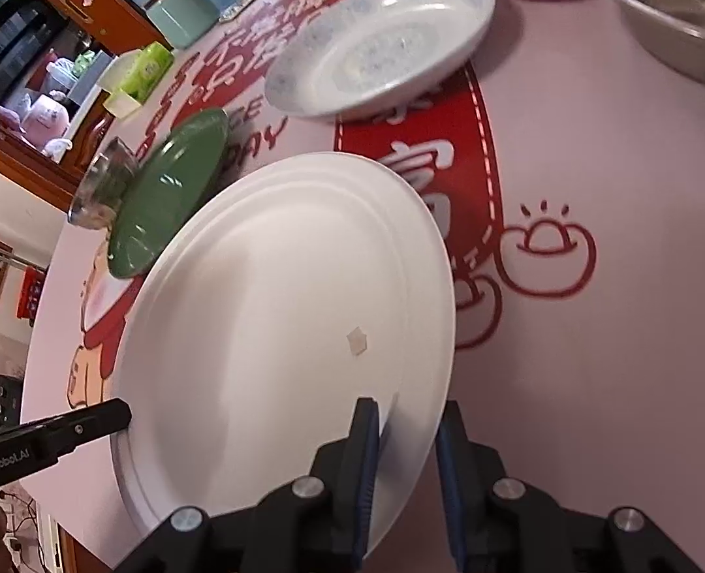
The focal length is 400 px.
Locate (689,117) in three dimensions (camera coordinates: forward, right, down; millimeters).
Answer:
(131, 161, -88)

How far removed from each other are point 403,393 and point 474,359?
0.046 meters

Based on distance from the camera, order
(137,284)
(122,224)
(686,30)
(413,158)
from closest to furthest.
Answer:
(686,30) < (413,158) < (137,284) < (122,224)

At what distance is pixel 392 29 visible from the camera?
10.37 inches

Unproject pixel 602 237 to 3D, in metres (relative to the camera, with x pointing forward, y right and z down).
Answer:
(0.138, 0.101, -0.021)

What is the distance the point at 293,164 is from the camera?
0.656 feet

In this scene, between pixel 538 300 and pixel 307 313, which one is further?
pixel 307 313

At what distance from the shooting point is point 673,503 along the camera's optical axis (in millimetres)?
87

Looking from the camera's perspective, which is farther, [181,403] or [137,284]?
[137,284]

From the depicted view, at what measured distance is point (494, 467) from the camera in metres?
0.083

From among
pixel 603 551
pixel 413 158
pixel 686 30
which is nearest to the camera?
pixel 603 551

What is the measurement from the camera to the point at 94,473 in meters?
0.271

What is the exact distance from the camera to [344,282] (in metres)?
0.173

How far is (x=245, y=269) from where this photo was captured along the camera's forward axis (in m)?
0.217

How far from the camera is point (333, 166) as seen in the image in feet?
0.600

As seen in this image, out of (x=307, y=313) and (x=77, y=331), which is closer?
(x=307, y=313)

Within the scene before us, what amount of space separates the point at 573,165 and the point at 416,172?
81 millimetres

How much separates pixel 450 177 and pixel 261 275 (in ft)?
0.360

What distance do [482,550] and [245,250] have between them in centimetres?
19.3

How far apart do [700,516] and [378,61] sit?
31.3 cm

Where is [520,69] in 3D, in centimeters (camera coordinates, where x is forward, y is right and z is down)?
(19.4, 9.4, -13.0)

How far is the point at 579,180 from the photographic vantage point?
0.152 m

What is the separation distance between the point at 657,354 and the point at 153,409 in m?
0.257
